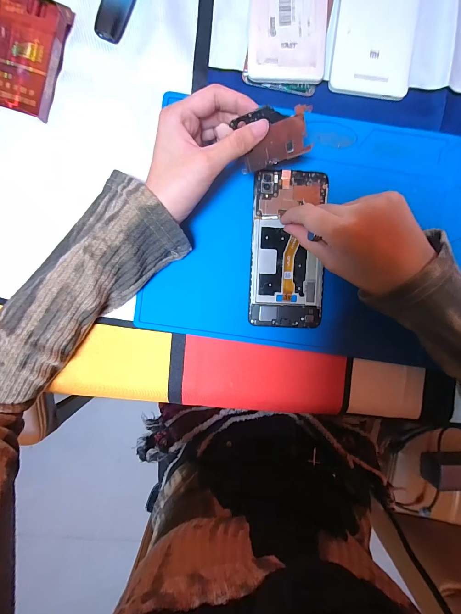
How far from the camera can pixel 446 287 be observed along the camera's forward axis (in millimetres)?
215

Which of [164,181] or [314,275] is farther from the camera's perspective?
[314,275]

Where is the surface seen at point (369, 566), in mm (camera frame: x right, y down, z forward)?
(122, 228, 248)

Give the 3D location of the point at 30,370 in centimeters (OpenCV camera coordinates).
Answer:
(-17.0, 5.4, 24.1)

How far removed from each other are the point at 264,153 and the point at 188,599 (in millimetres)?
312

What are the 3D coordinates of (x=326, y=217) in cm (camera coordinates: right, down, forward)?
(7.2, -6.7, 21.2)

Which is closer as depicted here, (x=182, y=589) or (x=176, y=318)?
(x=182, y=589)

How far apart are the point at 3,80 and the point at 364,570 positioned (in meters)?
0.538

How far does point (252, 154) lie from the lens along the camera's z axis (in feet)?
0.790

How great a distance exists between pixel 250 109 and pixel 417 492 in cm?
77.3

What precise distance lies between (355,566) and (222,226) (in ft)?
1.065

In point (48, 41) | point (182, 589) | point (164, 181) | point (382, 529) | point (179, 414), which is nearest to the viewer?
point (182, 589)

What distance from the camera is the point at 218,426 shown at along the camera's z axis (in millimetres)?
402

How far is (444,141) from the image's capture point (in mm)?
276

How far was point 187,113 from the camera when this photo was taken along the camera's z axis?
0.215m

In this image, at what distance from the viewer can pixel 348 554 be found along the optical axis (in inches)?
10.02

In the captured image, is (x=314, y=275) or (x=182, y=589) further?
(x=314, y=275)

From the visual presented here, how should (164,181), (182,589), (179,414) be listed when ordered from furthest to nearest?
(179,414) → (164,181) → (182,589)

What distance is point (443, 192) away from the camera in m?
0.280

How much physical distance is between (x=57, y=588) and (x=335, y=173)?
158.1cm

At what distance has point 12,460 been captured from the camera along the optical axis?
0.223 metres

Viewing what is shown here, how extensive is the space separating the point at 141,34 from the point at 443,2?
0.938ft

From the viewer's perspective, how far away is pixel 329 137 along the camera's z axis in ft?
0.906
